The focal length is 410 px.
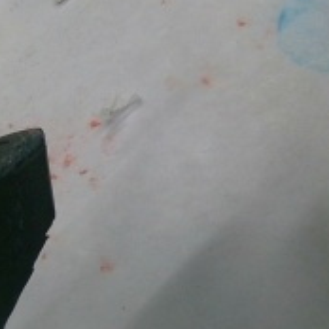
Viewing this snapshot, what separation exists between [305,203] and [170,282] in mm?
45

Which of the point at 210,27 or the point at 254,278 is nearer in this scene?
the point at 254,278

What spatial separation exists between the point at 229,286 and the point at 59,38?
14.0cm

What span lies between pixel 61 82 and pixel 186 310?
0.367ft

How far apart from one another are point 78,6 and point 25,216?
15.0cm

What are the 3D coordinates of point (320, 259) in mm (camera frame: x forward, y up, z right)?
(106, -25, 41)

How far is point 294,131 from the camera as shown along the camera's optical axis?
0.127 m

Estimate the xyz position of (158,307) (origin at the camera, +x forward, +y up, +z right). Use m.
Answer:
(0.115, -0.041, -0.002)

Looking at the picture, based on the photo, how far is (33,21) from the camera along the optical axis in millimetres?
208

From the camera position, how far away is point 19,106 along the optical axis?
179 mm

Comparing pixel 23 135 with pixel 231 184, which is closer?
pixel 23 135

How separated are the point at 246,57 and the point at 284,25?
0.019 m

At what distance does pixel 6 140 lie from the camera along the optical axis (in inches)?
3.39

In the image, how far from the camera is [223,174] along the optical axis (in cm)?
12.8

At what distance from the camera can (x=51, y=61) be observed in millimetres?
186

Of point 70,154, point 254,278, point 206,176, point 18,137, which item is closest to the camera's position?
point 18,137

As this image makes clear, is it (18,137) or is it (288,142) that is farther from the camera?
(288,142)

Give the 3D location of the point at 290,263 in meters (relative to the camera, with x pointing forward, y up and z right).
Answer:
(0.108, -0.027, 0.034)

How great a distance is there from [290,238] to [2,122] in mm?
129

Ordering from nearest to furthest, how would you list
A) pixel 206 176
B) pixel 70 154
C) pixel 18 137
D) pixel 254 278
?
pixel 18 137 < pixel 254 278 < pixel 206 176 < pixel 70 154

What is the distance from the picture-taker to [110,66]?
0.171 metres

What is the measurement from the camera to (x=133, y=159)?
0.471 feet

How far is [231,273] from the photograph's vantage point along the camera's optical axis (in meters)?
0.112
